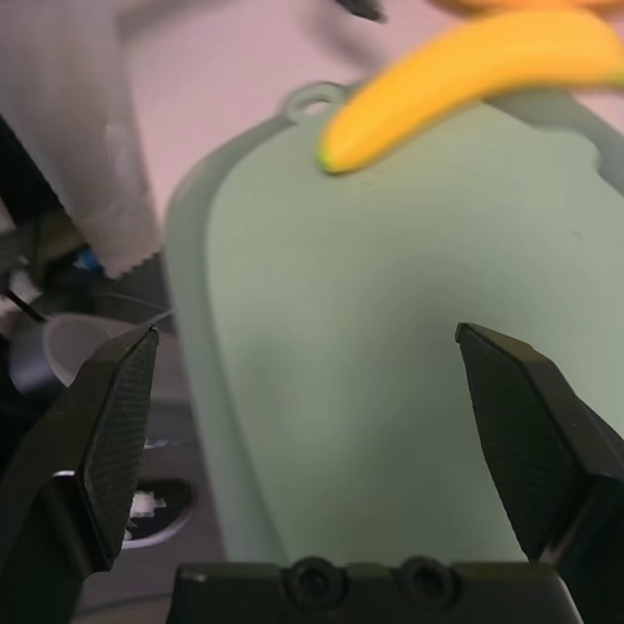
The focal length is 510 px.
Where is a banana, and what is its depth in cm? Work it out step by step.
Pixel: (499, 52)
Opposite edges: (333, 116), (619, 39)
Size in the image = √((619 - 333)² + (116 - 39)²) = 296 px
Physical size ≈ 13.8 cm
Distance from the camera = focal length · physical size / size in the image = 510 · 13.8 / 296 = 23.8 cm
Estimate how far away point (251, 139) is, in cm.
30.7
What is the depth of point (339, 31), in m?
0.340
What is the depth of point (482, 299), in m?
0.206
